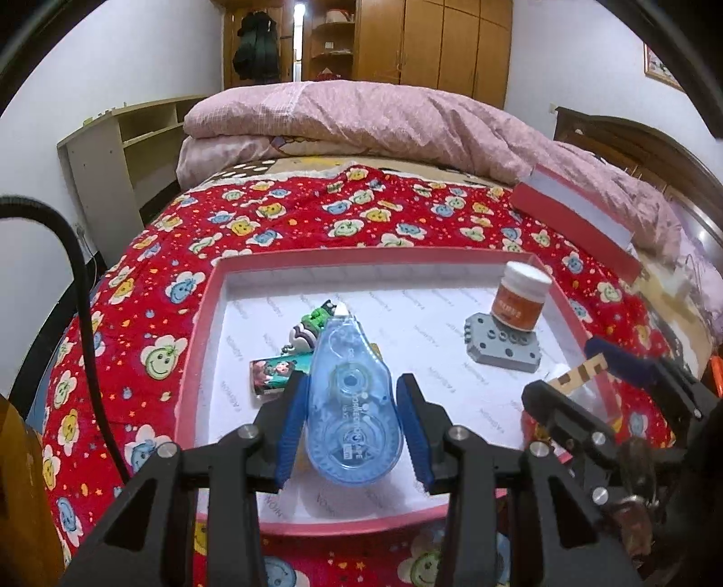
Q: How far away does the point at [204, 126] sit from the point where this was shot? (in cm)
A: 52.1 centimeters
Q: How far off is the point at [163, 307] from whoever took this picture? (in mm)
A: 195 millimeters
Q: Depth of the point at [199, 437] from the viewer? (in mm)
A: 123 millimeters
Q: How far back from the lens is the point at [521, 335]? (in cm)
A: 18.7 centimeters
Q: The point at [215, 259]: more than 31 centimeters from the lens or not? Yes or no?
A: no
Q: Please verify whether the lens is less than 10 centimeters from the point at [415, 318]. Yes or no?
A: no
